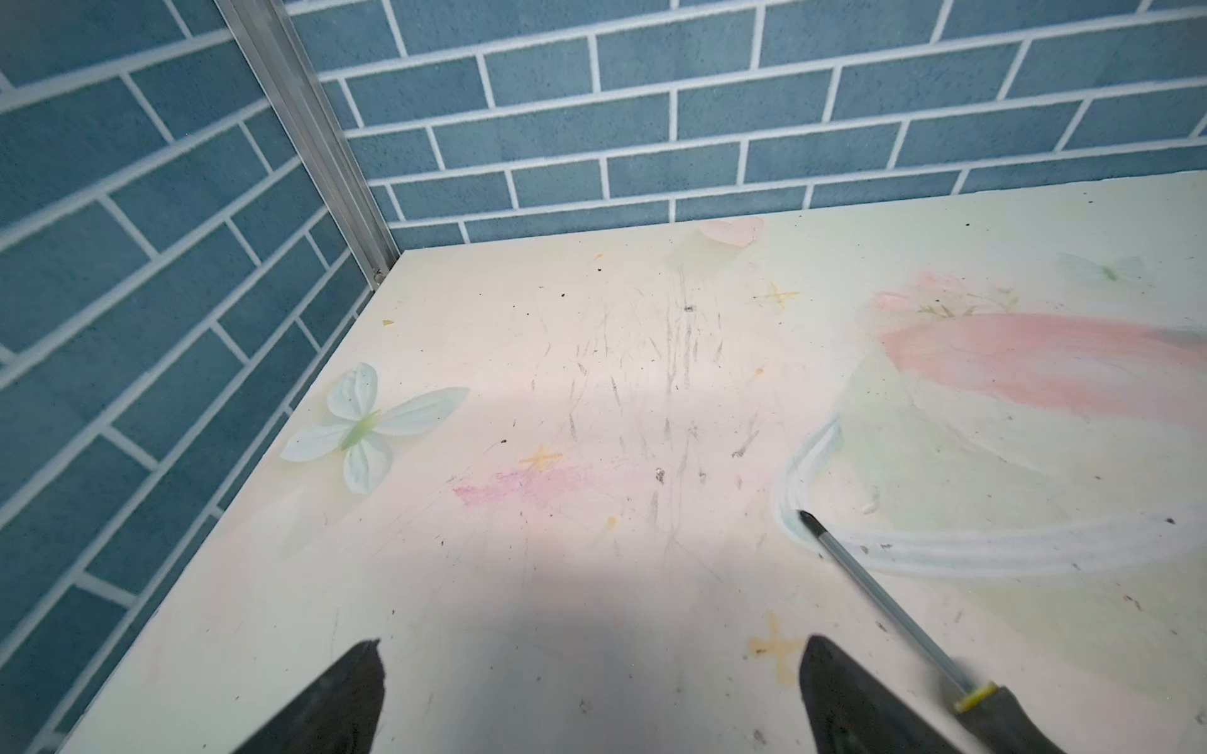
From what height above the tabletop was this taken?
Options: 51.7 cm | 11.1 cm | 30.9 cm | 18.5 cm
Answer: 18.5 cm
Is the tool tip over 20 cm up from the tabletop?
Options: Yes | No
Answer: No
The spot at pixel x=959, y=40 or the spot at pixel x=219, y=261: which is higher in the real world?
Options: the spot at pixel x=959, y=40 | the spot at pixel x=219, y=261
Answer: the spot at pixel x=959, y=40
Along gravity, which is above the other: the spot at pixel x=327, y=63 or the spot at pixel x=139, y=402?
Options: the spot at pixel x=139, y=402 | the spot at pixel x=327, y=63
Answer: the spot at pixel x=327, y=63
